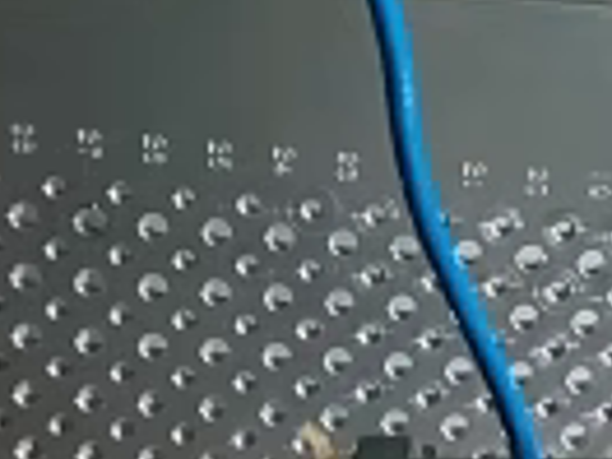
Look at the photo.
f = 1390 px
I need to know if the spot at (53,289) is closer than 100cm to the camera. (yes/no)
Yes.
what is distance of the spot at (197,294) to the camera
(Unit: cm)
It's 46.1cm away.
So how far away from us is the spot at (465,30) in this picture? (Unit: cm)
It's about 42.7cm away.
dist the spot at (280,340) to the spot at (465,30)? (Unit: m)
About 0.117m.
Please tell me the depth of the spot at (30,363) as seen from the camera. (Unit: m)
0.476m from the camera.
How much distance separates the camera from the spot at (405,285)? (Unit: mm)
Roughly 449mm.
